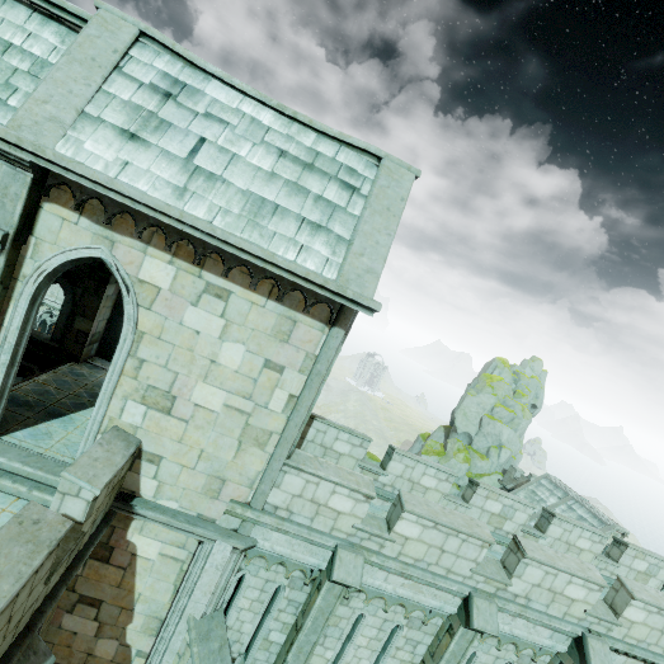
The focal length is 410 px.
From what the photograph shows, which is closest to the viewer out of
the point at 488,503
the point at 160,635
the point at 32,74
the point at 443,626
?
the point at 32,74

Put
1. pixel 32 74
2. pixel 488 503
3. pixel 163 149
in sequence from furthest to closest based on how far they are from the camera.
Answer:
pixel 488 503, pixel 32 74, pixel 163 149

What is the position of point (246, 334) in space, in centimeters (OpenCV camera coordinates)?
(-169, 7, 793)

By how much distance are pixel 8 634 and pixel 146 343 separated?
4656mm

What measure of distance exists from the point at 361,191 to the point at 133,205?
13.7ft

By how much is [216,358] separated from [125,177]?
3.50 meters

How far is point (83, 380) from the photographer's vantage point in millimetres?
11866

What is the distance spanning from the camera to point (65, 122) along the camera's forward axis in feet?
21.9

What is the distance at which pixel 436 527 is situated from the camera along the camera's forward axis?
29.6 ft

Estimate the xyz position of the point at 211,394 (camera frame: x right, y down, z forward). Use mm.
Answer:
(-2431, 1260, 7991)

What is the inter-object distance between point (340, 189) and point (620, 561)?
611 inches

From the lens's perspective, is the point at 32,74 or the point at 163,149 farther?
the point at 32,74

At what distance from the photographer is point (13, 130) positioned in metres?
6.39

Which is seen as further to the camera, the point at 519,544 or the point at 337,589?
the point at 519,544

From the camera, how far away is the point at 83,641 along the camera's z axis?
842cm

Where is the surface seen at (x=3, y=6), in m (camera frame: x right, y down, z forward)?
(-6.52, -6.41, 8.12)

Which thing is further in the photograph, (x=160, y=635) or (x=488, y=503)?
(x=488, y=503)

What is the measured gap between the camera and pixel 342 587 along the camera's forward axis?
8.57 meters

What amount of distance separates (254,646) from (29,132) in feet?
37.3

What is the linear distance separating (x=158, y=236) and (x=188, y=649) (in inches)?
337

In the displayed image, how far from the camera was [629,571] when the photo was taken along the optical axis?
1398 cm

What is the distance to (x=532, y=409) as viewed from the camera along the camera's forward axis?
6456 cm

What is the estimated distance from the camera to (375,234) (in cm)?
787
